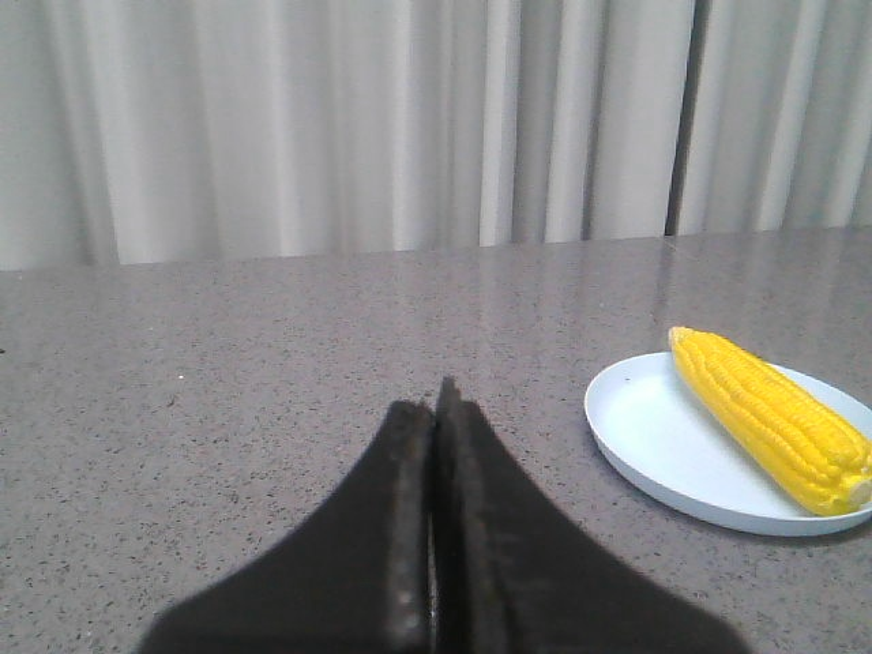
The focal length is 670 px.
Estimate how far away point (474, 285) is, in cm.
69.3
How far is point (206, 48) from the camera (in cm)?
70.7
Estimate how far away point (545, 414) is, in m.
0.460
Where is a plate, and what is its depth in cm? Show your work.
Location: (661, 439)
Edges: (595, 377), (805, 534)
Span in pixels = √((805 − 595)² + (534 − 377)²) = 262 px
Physical span ≈ 15.8 cm
Distance = focal length × physical span ÷ span in pixels = 670 × 15.8 ÷ 262 = 40.4 cm
